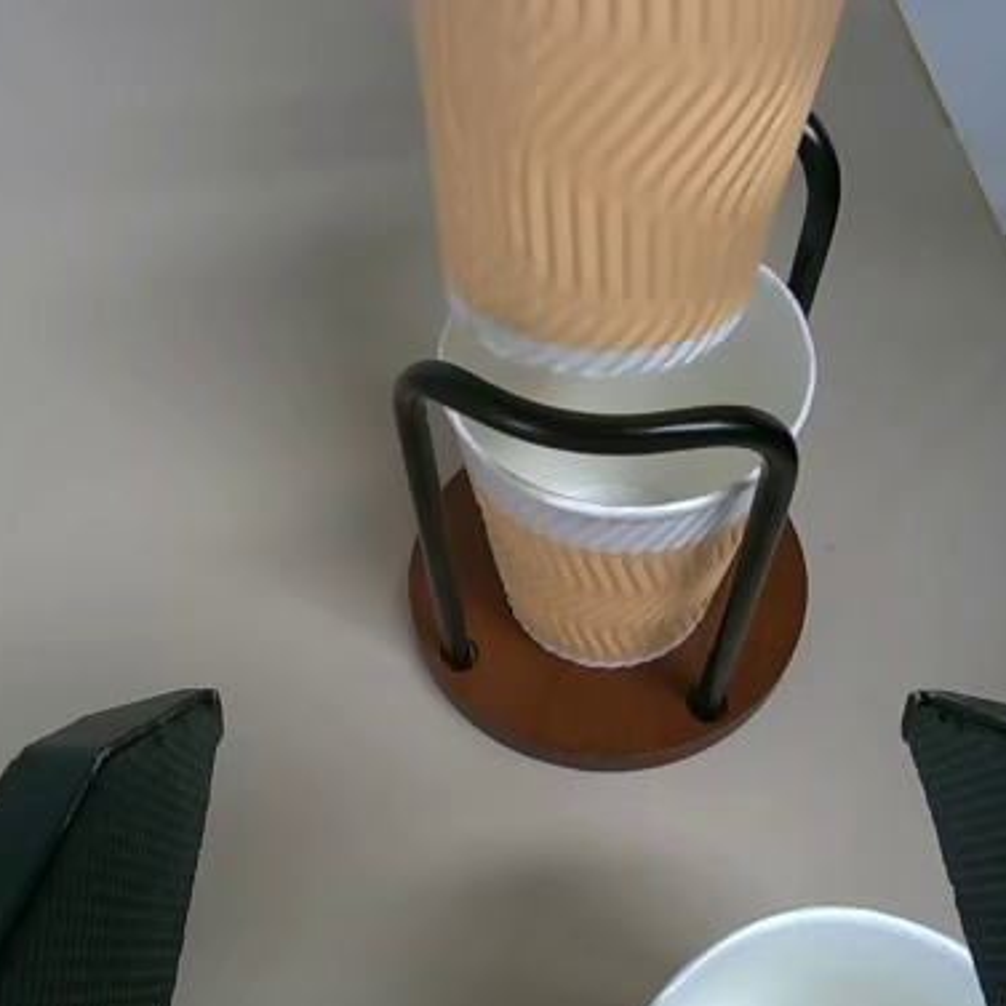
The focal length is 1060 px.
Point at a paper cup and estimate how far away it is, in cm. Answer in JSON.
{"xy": [615, 140], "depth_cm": 14.1}
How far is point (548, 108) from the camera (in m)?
0.140
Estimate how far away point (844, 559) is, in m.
0.289
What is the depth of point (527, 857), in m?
0.262
